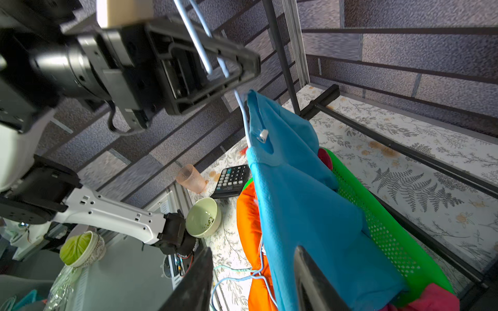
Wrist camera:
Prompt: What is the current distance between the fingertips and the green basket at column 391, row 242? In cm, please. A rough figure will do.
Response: 35 cm

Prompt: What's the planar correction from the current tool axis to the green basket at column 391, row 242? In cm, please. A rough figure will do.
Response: 25 cm right; 18 cm down

